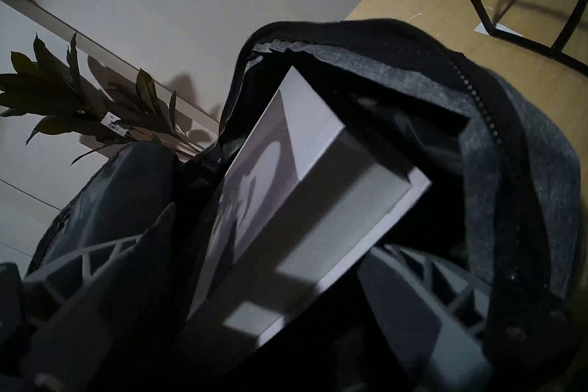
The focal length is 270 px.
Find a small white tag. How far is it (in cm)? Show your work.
Position in the image: (110, 119)
Endpoints: (104, 116), (126, 131)
Span in pixels = √((126 - 104)² + (131 - 116)²) = 27 px
Real span ≈ 12.7 cm
Depth = focal length · real span / span in pixels = 270 · 12.7 / 27 = 127.0 cm
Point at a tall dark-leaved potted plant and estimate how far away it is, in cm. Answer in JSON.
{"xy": [49, 88], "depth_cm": 105.8}
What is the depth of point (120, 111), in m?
1.292
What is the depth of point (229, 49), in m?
1.493
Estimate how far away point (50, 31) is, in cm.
113.3
